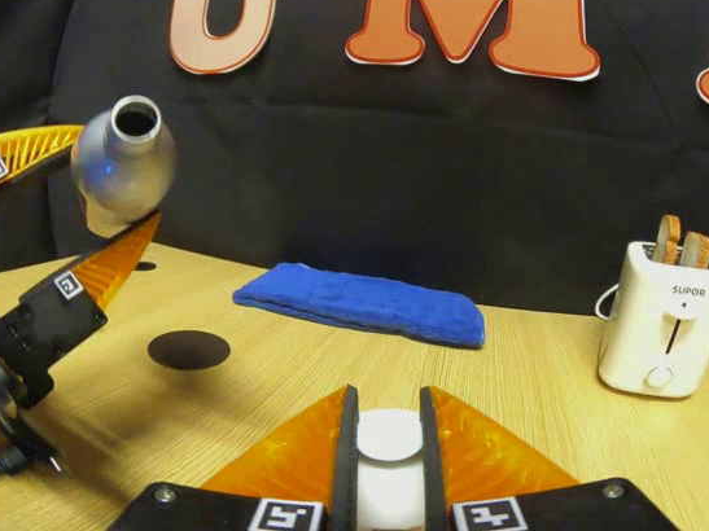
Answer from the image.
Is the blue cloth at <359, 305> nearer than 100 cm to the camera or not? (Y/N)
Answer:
Y
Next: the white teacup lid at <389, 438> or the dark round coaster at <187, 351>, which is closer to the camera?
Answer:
The white teacup lid is closer to the camera.
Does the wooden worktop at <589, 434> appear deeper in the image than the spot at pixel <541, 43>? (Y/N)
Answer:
N
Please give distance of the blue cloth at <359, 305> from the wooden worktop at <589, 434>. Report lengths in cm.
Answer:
Estimated: 37.6 cm.
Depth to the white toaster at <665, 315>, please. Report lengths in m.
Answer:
The depth is 0.336 m.
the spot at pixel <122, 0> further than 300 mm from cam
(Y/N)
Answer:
Y
